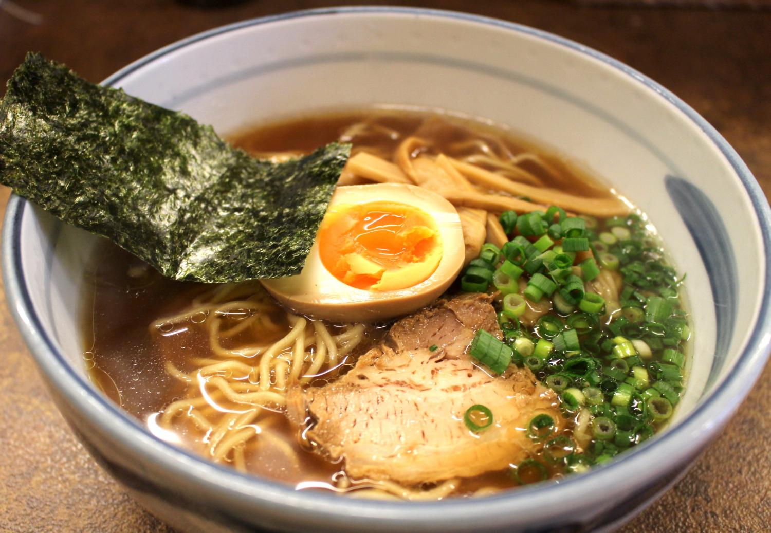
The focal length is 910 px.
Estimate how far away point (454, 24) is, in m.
0.308
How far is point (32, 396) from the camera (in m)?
0.257
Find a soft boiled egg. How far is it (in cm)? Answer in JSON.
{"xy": [376, 254], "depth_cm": 26.1}
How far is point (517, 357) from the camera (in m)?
0.247
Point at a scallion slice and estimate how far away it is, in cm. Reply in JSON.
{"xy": [490, 352], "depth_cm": 24.1}
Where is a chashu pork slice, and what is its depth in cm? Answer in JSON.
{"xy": [425, 401], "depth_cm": 23.4}
